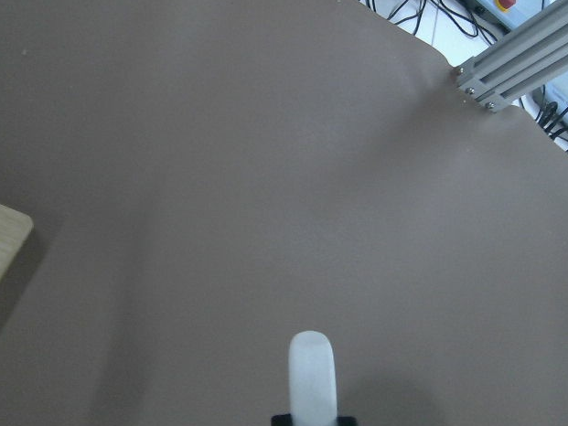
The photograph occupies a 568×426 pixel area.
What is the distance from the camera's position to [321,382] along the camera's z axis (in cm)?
15.0

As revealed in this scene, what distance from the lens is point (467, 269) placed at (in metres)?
0.44

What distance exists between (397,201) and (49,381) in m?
0.32

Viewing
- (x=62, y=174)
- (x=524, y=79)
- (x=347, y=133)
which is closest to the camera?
(x=62, y=174)

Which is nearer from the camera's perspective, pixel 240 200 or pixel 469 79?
pixel 240 200

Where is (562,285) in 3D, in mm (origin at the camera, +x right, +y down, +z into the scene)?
(339, 88, 515)

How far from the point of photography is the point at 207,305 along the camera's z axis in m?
0.29

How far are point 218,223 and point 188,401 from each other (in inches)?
4.76

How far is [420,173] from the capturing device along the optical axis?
17.35 inches

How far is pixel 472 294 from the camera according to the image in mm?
428

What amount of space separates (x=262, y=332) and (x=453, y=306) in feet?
0.68

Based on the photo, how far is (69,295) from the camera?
253 mm

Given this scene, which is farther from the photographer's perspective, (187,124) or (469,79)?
(469,79)

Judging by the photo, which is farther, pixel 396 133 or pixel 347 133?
pixel 396 133

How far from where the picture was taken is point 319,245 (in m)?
0.35

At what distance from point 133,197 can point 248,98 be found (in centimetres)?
13.3

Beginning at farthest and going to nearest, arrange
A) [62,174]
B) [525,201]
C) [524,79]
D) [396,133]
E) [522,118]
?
[522,118] → [525,201] → [524,79] → [396,133] → [62,174]

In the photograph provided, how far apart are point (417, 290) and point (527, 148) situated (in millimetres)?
304

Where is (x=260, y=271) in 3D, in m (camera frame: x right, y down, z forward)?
(-0.018, 0.044, 0.320)

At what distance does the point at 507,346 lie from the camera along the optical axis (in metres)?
0.43

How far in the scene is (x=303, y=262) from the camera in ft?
1.12

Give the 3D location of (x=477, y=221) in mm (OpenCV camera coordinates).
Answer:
(212, 10, 466)

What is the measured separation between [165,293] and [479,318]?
1.028 ft
